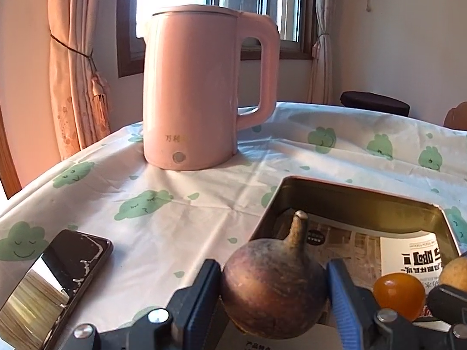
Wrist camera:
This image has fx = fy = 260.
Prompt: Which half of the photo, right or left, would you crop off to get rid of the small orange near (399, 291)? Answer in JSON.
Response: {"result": "right"}

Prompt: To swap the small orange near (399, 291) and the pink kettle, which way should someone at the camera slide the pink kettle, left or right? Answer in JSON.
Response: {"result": "right"}

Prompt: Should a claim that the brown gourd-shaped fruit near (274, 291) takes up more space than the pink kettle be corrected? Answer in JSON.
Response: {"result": "yes"}

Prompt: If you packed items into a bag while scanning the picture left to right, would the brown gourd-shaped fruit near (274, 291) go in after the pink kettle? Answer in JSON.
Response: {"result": "yes"}

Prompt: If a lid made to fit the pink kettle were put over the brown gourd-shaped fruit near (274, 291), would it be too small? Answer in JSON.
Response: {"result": "no"}

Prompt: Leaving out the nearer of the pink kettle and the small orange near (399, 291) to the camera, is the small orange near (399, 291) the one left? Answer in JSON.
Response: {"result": "no"}

